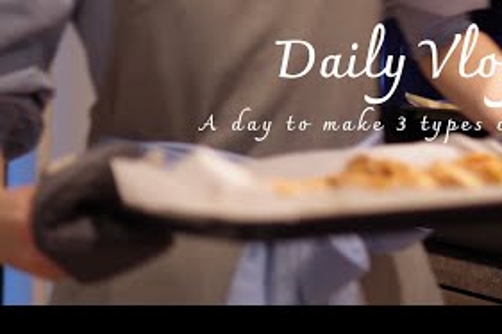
How far does the gray apron lie from the point of view of this shot? (in cm) A rough figure will do. Just the number. -> 132
Find the depth of the black oven mitt near x=92, y=218. (in cm) A rough figure will do. Just the number. -> 121
Work out how far pixel x=149, y=209 is from the camera's viewpoint. (in cm) A rough figure will do. Just the number. -> 118
the depth at pixel x=99, y=99? (in cm) A rough figure will do. Just the number. -> 131
If I'm looking through this camera, how far away is pixel x=258, y=149? (in cm) A rough figure will do. Just the number. -> 134
Guess how far pixel x=56, y=18 is from the lens. (in cm) A rough figure will do. Just the number. -> 129
